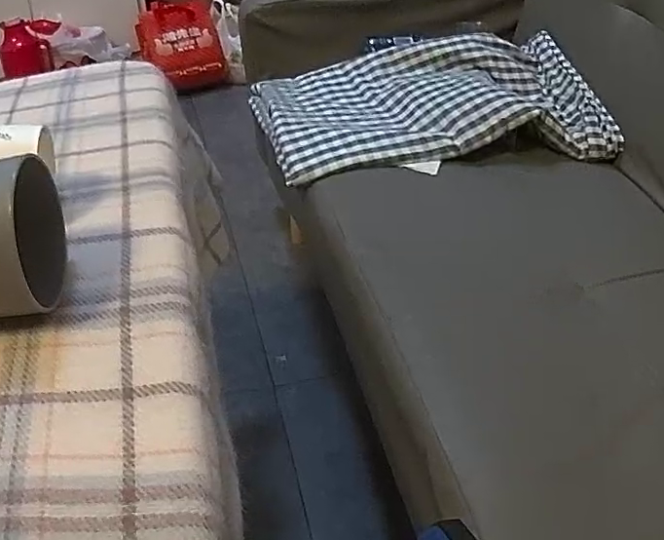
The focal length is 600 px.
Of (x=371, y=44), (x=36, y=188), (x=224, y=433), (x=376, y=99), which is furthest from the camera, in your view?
(x=371, y=44)

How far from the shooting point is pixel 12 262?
0.687ft

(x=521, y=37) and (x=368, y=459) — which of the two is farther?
(x=521, y=37)

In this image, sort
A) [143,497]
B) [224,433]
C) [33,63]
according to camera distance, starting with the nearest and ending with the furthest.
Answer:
1. [143,497]
2. [224,433]
3. [33,63]

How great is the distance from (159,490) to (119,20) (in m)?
1.84

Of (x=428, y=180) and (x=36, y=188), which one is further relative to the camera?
(x=428, y=180)

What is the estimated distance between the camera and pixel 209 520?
0.18m

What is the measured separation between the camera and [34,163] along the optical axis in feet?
0.78

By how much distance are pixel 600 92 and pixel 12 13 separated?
64.67 inches

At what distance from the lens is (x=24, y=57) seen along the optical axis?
4.551 feet

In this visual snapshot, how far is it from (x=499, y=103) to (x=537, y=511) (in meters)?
0.56

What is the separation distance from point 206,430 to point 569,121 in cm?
79.6

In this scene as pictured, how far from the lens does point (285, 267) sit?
3.625 feet

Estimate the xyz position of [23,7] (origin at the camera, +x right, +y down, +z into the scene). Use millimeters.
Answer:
(-892, -857, 1569)

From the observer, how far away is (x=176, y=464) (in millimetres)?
193

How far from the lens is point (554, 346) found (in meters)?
0.54

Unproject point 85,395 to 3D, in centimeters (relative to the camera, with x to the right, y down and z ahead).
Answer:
(-9.4, 4.8, 21.3)

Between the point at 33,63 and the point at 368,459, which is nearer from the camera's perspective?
the point at 368,459

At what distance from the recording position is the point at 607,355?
53.7 centimetres

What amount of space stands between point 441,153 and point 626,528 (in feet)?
1.71

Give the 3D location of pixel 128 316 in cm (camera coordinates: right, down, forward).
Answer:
(-8.8, 2.0, 24.8)

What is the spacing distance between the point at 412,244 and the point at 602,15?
54.3 centimetres

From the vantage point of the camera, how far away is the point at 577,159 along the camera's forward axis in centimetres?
82.9
